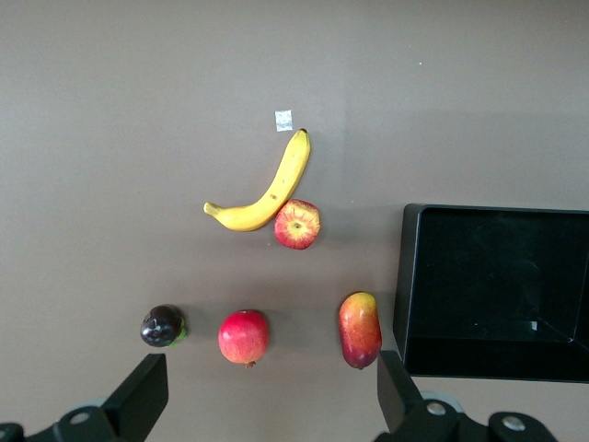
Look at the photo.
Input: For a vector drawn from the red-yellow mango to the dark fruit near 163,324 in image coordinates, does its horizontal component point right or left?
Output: left
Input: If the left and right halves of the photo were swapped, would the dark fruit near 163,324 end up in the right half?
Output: yes
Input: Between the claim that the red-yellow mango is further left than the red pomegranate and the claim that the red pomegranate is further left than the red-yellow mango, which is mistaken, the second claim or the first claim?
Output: the first claim
